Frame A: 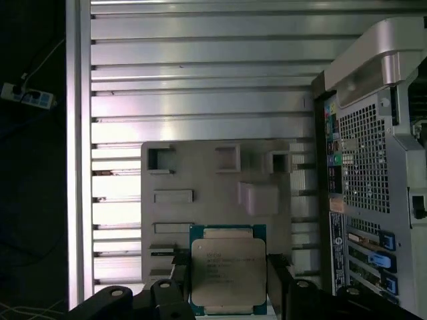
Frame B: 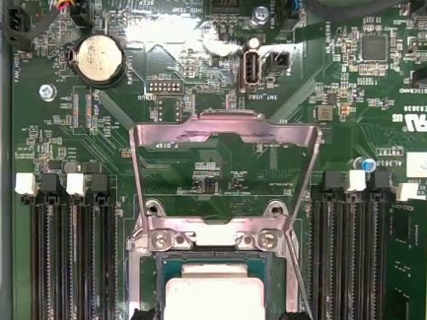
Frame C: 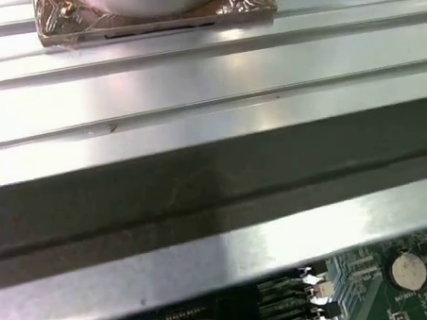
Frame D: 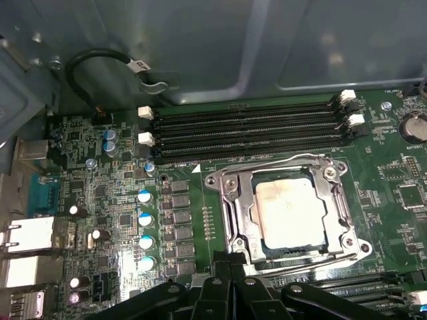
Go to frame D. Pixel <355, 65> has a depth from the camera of nineteen centimetres.
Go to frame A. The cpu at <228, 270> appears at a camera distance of fourteen centimetres.
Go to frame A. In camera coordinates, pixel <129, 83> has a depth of thirty-nine centimetres.
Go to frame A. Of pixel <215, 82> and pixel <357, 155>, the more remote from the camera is pixel <215, 82>.
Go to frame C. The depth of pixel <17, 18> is twenty-four centimetres.
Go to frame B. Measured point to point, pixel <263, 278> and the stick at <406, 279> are six centimetres apart.
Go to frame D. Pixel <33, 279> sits thirteen centimetres from the camera.
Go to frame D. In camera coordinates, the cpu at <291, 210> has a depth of seventeen centimetres.
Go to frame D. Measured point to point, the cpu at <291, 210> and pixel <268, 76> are ten centimetres apart.
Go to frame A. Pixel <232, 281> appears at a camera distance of fourteen centimetres.
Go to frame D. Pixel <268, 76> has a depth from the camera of nineteen centimetres.
